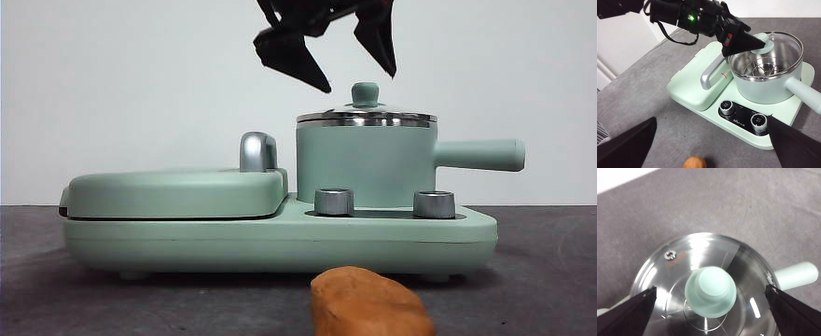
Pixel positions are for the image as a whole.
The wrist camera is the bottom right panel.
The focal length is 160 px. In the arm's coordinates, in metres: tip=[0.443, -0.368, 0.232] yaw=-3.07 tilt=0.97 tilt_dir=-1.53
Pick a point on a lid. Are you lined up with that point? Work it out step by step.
Lid: pixel (702, 258)
Spot straight below the gripper: (712, 294)
Offset right in the picture: about -0.009 m
Offset up in the picture: about 0.064 m
Picture right, in the arm's axes = (cos(yaw), sin(yaw)) = (cos(-3.07), sin(-3.07)) = (-0.997, -0.072)
Picture up, in the arm's axes = (-sin(yaw), cos(yaw)) = (0.072, -0.997)
Move = offset right * picture right + offset up * picture up = -0.009 * (-0.997, -0.072) + 0.064 * (0.072, -0.997) = (0.014, -0.063) m
New position = tip + move = (0.443, -0.368) + (0.014, -0.063) = (0.457, -0.431) m
Length of the move = sqrt(0.014^2 + (-0.063)^2) = 0.065 m
Lined up (within 0.02 m)? 0.065 >= 0.02, so no
